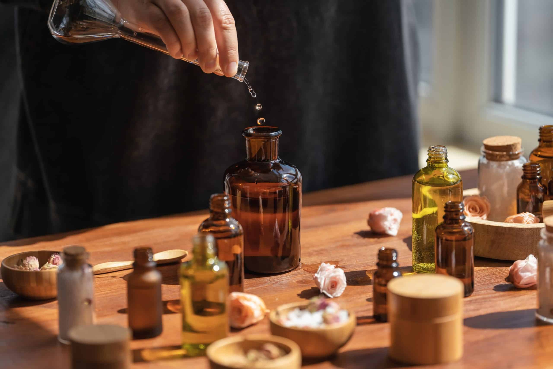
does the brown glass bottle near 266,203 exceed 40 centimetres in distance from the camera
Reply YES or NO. YES
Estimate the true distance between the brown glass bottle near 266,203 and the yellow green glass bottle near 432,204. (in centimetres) distance from the brown glass bottle near 266,203 to the yellow green glass bottle near 432,204 is roughly 14.2 centimetres
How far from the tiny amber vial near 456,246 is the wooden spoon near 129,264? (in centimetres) The 3D distance between the wooden spoon near 129,264 and the tiny amber vial near 456,246 comes to 29.3 centimetres.
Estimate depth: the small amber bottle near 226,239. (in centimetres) From the lens, the small amber bottle near 226,239 is about 79.0 centimetres away.
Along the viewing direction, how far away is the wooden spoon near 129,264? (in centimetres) The camera's distance to the wooden spoon near 129,264 comes out to 89.5 centimetres.
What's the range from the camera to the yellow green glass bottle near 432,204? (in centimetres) The yellow green glass bottle near 432,204 has a depth from the camera of 86.0 centimetres.
